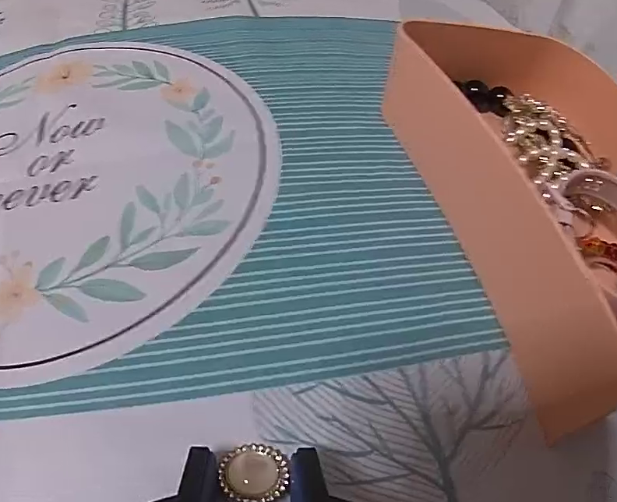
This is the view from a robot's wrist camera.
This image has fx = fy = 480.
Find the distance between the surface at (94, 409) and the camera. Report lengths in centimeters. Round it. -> Approximately 12 cm
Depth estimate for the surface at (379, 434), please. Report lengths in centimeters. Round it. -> Approximately 13 cm
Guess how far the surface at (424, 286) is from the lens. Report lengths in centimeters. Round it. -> Approximately 17 cm
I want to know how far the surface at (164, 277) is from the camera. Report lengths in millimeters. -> Approximately 155 mm
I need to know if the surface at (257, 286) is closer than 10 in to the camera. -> Yes
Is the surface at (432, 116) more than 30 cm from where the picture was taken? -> No
